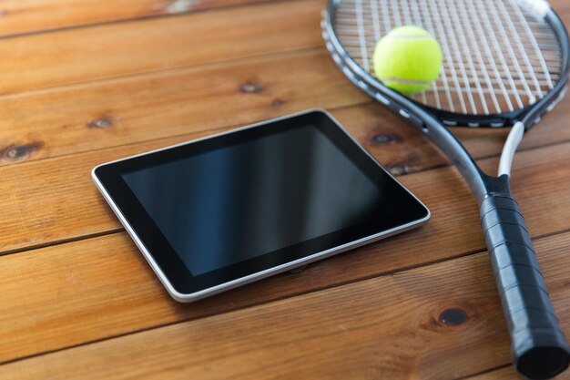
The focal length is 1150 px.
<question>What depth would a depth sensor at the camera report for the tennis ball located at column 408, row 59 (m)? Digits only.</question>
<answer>1.057</answer>
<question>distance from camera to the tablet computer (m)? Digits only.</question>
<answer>0.953</answer>
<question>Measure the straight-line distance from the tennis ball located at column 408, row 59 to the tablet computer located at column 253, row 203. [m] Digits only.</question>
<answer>0.218</answer>
